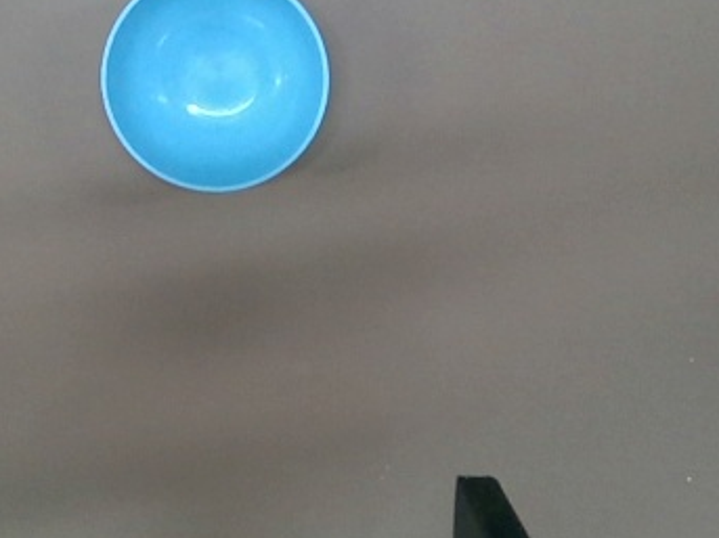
Measured against the claw, the blue bowl at pixel (214, 63) lies left.
